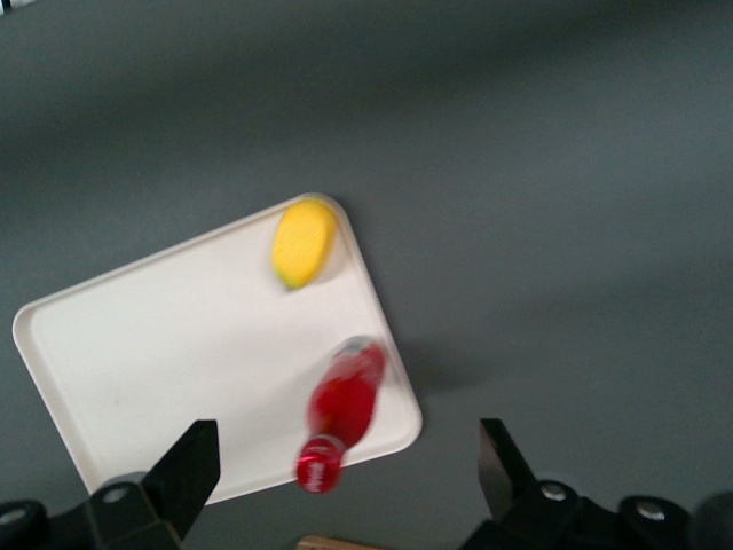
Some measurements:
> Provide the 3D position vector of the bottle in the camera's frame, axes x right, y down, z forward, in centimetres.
(-2.0, 8.9, 32.5)
